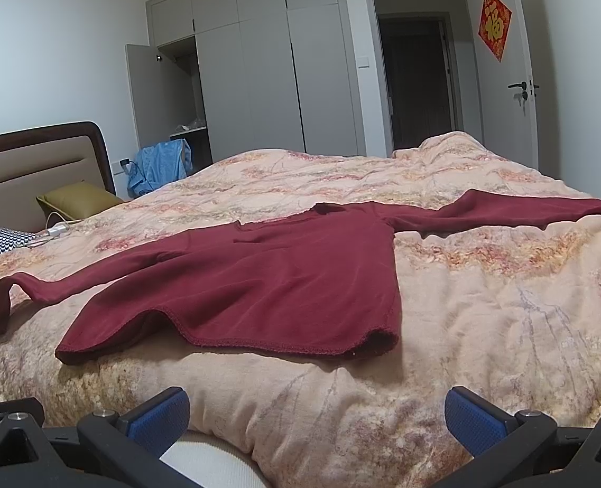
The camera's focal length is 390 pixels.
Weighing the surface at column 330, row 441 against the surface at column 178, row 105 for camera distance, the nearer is the surface at column 330, row 441.
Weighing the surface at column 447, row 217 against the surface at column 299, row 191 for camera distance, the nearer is the surface at column 447, row 217.
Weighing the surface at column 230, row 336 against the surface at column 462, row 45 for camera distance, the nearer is the surface at column 230, row 336.
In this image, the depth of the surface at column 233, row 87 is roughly 3.18 m.
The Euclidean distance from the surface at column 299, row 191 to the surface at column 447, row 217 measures 0.62 m.
